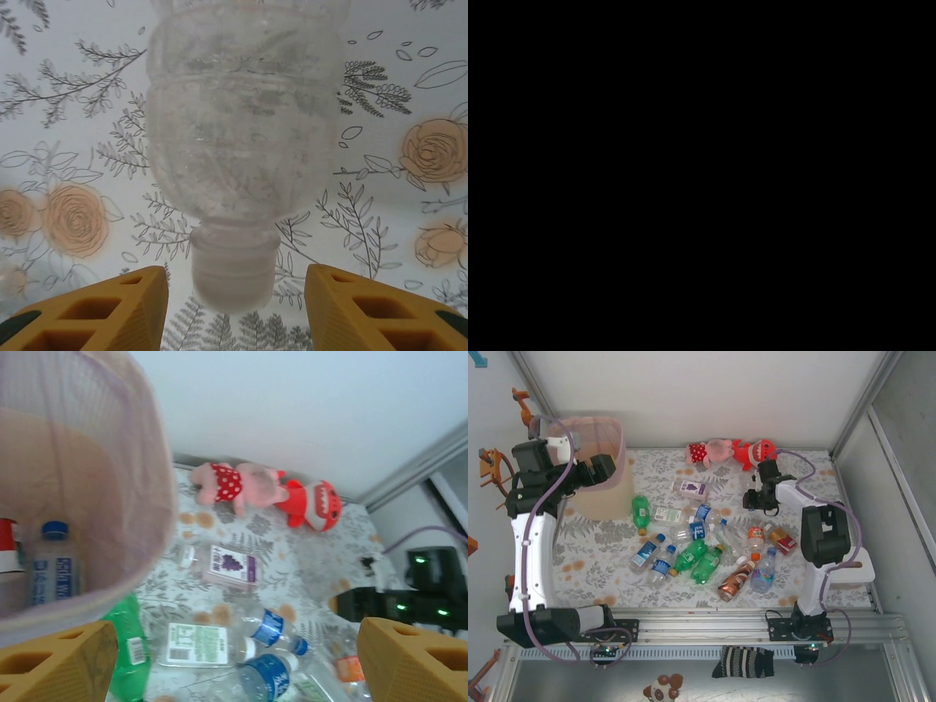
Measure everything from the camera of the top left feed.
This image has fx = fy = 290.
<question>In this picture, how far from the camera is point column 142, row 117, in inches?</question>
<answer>Approx. 5.5 in.</answer>
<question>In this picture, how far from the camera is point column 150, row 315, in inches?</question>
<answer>Approx. 3.1 in.</answer>
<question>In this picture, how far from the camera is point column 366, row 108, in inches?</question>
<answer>Approx. 4.7 in.</answer>
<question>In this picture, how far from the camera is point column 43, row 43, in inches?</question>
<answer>Approx. 5.8 in.</answer>
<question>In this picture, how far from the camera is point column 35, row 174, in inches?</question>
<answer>Approx. 6.1 in.</answer>
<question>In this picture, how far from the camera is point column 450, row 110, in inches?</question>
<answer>Approx. 4.5 in.</answer>
